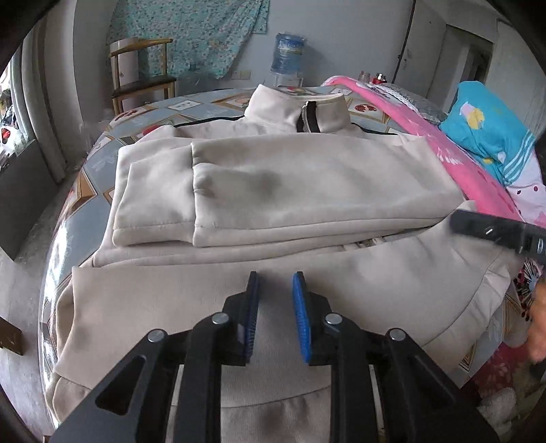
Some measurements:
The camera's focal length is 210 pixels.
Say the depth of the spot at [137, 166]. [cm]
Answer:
16.9 cm
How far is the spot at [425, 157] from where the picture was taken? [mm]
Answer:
277 mm
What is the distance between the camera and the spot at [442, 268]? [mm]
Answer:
144 mm
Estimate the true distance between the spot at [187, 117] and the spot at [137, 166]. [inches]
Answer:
7.8 in
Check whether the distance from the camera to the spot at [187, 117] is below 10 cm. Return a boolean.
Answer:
False
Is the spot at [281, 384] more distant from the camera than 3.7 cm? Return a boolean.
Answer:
True
